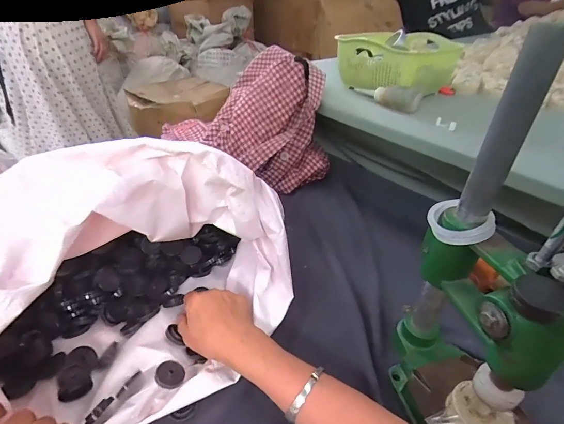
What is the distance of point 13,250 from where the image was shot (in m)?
0.289

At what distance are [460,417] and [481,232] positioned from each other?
7.53 inches

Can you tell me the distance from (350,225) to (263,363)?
1.173 feet

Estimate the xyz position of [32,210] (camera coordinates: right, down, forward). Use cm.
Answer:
(-23.6, -0.1, 30.8)

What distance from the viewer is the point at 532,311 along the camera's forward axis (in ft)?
0.725

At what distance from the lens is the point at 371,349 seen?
0.429m

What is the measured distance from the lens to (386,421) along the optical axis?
1.024ft

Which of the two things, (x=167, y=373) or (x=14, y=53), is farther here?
(x=14, y=53)

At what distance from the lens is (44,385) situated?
1.239 ft

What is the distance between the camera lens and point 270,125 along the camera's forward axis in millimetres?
664

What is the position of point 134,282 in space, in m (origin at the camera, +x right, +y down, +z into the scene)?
(-0.217, 0.103, 0.480)

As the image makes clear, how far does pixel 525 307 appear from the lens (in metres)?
0.222

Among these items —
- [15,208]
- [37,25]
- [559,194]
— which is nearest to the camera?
[15,208]

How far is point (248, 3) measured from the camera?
8.151 ft

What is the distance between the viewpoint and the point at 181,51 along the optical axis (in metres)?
2.217

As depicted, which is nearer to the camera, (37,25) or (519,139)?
(519,139)

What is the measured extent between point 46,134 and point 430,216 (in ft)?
4.467

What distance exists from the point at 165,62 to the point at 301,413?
2.282 m

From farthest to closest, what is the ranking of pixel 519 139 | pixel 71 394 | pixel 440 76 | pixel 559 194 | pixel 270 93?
1. pixel 440 76
2. pixel 270 93
3. pixel 559 194
4. pixel 71 394
5. pixel 519 139

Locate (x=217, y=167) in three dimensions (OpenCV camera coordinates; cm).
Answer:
(-7.4, -5.1, 37.7)

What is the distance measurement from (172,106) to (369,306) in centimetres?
143.0

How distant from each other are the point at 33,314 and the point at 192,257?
21.6cm

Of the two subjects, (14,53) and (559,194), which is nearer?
(559,194)
